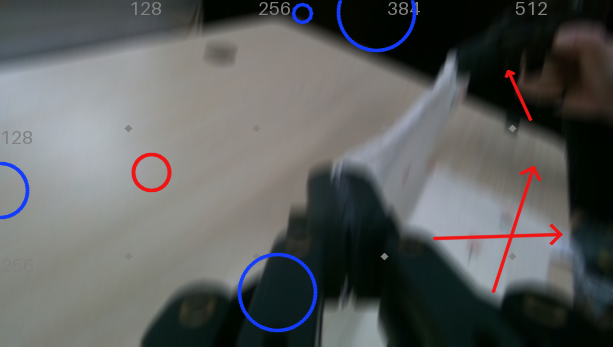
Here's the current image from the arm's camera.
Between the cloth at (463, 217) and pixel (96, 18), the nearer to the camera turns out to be the cloth at (463, 217).
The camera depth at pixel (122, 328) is 0.186 m.
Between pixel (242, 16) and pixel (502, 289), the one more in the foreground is pixel (502, 289).
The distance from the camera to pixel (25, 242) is 0.212 m.
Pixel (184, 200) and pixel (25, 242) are 0.106 m apart.
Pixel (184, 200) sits 0.265 m from the camera.
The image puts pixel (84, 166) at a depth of 0.269 m.
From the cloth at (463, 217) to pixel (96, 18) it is 1.609 m.
